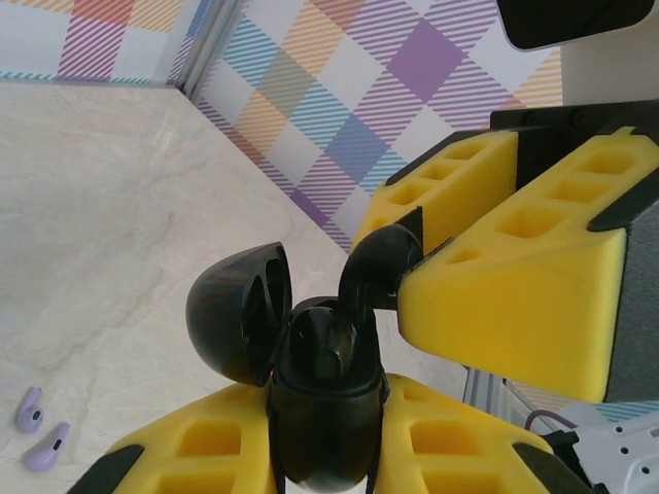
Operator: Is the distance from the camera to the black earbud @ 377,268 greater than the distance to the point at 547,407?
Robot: no
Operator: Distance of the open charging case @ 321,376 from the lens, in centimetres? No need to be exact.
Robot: Roughly 7 cm from the viewpoint.
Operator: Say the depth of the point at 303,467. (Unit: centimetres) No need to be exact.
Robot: Depth: 7 cm.
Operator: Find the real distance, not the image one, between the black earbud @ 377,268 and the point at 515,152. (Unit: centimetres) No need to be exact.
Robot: The distance is about 6 cm.
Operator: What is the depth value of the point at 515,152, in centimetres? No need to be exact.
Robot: The point at 515,152 sits about 11 cm away.
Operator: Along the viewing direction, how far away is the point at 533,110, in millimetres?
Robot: Estimated at 129 mm.
